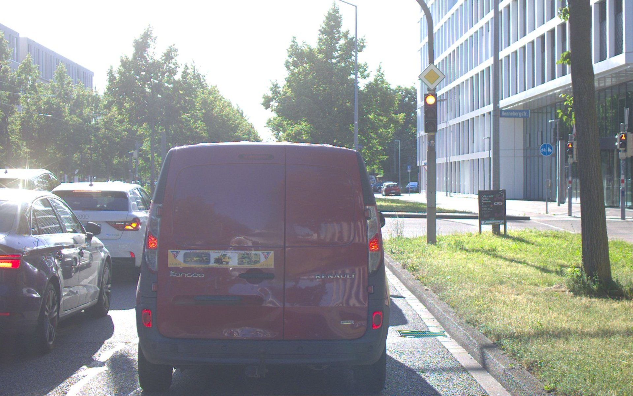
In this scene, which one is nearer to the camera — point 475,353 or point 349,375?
point 349,375

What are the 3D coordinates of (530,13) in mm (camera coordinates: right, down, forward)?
(13939, -11571, 72829)

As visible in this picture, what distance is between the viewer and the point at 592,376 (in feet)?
26.2

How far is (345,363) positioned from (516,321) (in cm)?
406

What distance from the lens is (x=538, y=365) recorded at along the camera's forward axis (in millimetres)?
8593

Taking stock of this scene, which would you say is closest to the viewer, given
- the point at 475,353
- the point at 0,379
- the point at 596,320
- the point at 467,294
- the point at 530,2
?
the point at 0,379

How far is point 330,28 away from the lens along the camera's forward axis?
68.6m

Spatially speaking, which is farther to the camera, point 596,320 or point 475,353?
point 596,320

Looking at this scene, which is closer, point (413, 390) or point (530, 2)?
point (413, 390)

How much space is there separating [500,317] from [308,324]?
4.45 m

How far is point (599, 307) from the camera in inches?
492

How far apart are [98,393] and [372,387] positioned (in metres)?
1.94

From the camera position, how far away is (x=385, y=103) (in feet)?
218

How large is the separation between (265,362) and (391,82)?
62745 mm

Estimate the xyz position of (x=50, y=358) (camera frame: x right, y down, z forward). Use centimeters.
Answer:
(-224, 139, 958)

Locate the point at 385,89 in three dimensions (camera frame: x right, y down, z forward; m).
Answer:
(4.17, -6.08, 66.32)

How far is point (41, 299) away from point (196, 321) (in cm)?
232

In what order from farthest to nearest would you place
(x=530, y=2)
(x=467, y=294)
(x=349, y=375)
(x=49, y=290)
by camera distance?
(x=530, y=2) > (x=467, y=294) > (x=49, y=290) > (x=349, y=375)

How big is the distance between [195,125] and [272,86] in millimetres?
5694

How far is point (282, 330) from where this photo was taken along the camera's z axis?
294 inches

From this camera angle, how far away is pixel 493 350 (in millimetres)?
9661

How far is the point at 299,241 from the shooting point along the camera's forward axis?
24.6 feet

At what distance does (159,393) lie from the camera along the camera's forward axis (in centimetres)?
777
